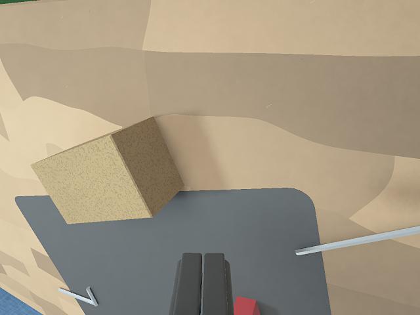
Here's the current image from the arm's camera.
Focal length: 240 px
* **the hex key at pixel 80,296 distance from the box at pixel 112,176 (cm):** 31.0
* **closest between the box at pixel 112,176 and the hex key at pixel 80,296:** box
* **the spot at 272,229 / the spot at 191,8 distance (cm):** 14.1
* **farther object (the spot at 191,8 | the spot at 272,229):** spot at 272,229
* **the spot at 342,196 distance from viewpoint (cm):** 13.0
